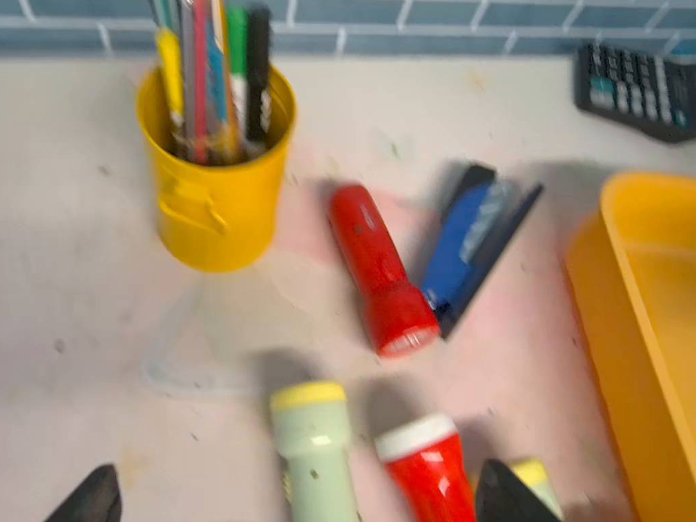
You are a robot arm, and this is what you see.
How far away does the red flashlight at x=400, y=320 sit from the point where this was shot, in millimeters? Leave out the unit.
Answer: 297
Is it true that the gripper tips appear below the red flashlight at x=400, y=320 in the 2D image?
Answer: yes
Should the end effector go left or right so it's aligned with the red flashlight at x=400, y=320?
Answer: right
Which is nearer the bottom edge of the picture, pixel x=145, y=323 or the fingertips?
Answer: the fingertips
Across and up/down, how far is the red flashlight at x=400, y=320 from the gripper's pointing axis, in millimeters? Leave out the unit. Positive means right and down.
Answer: 67, 107
